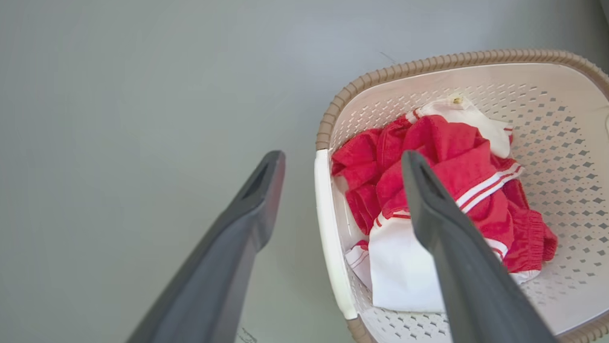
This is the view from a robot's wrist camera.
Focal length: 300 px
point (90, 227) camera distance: 329 mm.
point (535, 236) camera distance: 262 mm.
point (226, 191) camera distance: 339 mm.
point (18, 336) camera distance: 313 mm.
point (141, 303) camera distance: 319 mm.
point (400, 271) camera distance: 267 mm.
